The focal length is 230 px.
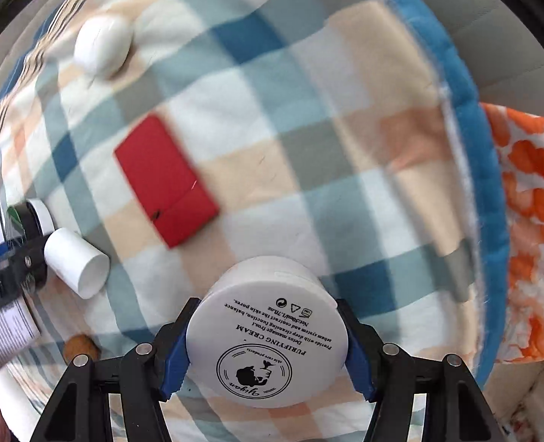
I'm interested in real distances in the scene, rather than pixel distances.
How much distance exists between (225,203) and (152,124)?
0.193ft

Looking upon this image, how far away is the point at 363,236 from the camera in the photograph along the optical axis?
0.10m

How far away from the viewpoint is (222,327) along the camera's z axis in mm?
81

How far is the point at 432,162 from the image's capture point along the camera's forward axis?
0.08m

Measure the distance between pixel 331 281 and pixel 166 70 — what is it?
0.14 m

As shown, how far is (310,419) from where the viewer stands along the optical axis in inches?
4.86

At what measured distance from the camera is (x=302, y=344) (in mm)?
80

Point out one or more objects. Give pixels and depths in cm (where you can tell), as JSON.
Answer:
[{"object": "white cream jar", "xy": [268, 337], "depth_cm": 8.0}, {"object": "white cylinder", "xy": [75, 263], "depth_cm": 10.2}, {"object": "orange patterned cloth", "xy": [533, 231]}, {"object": "red flat box", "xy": [164, 181], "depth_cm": 10.6}]

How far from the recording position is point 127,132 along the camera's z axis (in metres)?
0.11

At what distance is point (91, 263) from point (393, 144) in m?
0.17

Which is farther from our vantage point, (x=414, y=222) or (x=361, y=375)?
(x=414, y=222)

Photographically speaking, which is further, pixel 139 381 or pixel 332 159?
pixel 332 159

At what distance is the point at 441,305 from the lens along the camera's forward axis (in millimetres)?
100

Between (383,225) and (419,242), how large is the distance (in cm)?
2.2

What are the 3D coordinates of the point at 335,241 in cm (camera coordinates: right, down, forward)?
(3.0, 0.9, 10.7)

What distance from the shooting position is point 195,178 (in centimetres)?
10.5

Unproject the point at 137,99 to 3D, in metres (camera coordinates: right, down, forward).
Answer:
(-0.075, -0.071, 0.103)
